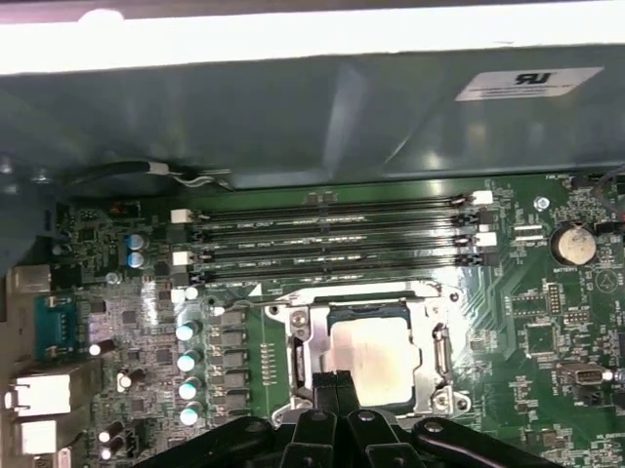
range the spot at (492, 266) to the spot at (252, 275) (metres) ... 0.127
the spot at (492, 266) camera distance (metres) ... 0.205
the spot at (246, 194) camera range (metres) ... 0.202
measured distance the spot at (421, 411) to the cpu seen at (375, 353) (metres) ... 0.038
